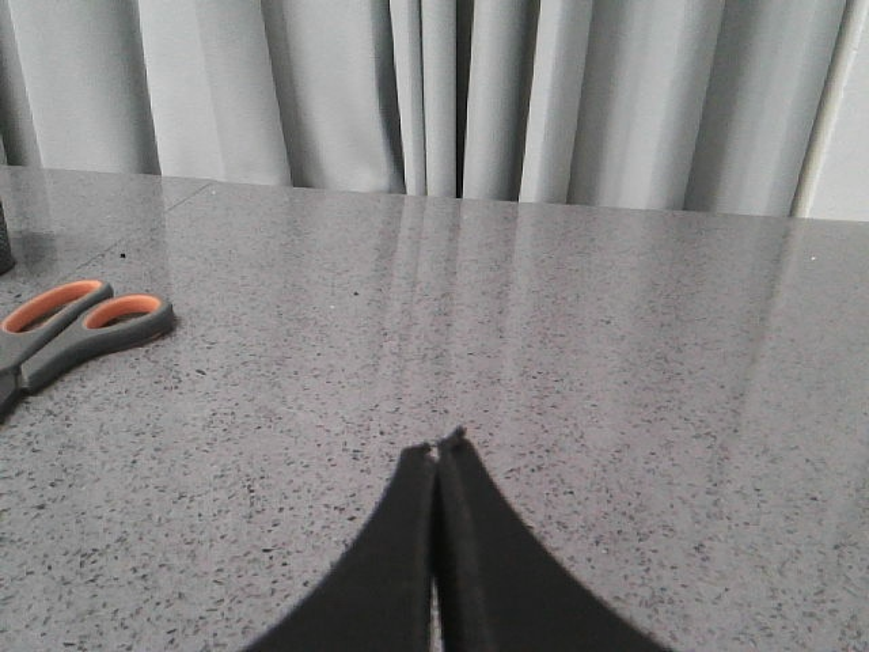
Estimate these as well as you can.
1. If a plan requires the orange-lined scissor handle at pixel column 68, row 292 to be right of the gripper in the camera view, is that requirement met?
No.
2. If the image centre were the origin and the x-axis pointed left, would the orange-lined scissor handle at pixel column 68, row 292's x value be negative or positive?
Positive.
